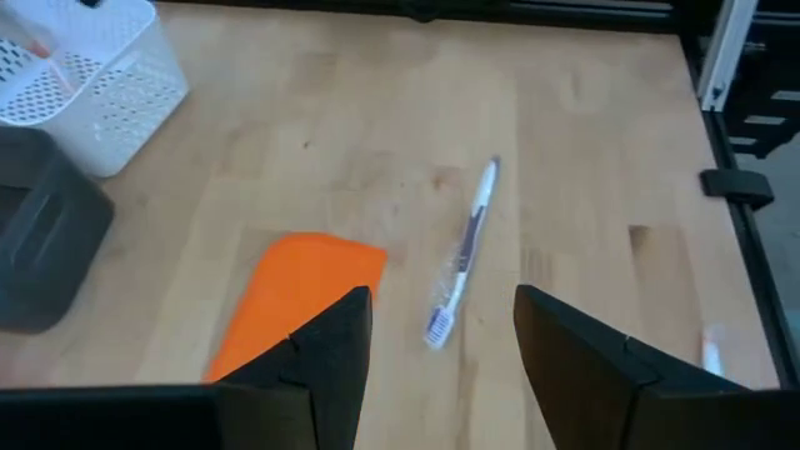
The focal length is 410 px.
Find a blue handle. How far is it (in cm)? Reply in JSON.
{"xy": [461, 254], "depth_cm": 33.2}
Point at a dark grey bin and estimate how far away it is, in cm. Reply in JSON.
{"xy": [45, 238], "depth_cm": 28.1}
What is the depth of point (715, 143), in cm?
38.2
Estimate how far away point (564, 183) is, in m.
0.363
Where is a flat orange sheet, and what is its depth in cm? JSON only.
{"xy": [300, 300], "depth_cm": 31.5}
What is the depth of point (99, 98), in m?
0.314
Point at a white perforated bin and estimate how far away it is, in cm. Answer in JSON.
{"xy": [93, 93], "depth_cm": 30.8}
